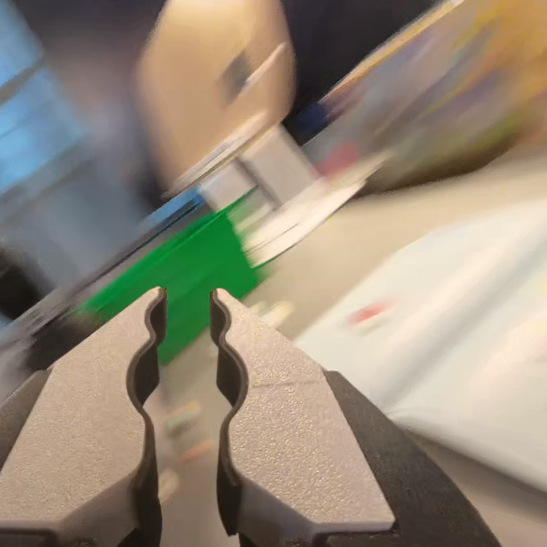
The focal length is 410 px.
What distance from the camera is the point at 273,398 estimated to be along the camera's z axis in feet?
0.28

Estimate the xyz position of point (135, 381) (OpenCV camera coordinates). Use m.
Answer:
(-0.032, 0.026, 0.087)

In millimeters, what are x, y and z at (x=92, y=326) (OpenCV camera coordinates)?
(-143, 43, 292)

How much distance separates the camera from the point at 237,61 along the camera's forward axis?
558 millimetres

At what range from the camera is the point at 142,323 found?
0.11 metres

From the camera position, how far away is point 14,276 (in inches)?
9.27

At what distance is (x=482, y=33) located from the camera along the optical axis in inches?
16.50

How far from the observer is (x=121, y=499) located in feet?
0.20

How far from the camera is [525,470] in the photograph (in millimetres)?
150

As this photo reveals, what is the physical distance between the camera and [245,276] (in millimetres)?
525

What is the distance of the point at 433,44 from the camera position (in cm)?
45.0

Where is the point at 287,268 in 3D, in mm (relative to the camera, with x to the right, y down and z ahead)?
(9, 1, 528)
